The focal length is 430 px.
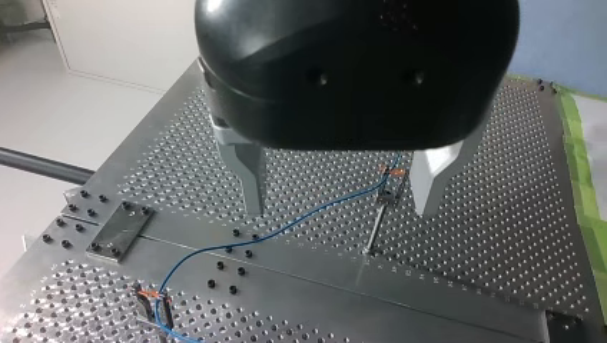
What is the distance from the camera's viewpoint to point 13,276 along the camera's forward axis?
560 mm

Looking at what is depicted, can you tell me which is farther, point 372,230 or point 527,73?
point 527,73

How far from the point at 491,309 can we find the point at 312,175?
13.49 inches

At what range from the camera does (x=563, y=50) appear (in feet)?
3.70

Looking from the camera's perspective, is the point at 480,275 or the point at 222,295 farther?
the point at 480,275

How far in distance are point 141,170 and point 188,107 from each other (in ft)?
0.61

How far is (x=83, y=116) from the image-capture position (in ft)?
6.04

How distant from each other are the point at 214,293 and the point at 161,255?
0.10 meters

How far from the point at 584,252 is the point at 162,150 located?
708 mm

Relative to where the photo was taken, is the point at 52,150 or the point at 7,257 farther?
the point at 52,150

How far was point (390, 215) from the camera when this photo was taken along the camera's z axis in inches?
27.54

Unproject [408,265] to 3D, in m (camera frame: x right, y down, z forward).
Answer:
(0.146, 0.117, 0.635)

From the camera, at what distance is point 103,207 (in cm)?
65.3

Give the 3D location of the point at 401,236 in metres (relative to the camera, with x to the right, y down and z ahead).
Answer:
(0.144, 0.080, 0.671)

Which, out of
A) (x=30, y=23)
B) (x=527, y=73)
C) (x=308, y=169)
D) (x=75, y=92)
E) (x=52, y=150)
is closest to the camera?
(x=308, y=169)

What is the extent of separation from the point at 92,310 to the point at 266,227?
25.2 centimetres

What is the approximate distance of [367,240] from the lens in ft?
2.16

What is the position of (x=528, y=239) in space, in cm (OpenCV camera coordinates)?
(34.9, 8.6, 69.2)

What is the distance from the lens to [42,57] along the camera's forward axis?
212.0cm

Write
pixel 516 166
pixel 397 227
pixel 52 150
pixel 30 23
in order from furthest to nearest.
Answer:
pixel 30 23 → pixel 52 150 → pixel 516 166 → pixel 397 227

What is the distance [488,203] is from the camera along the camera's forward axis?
2.431ft

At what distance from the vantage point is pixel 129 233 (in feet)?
2.03

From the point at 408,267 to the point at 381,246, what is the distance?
5.0cm
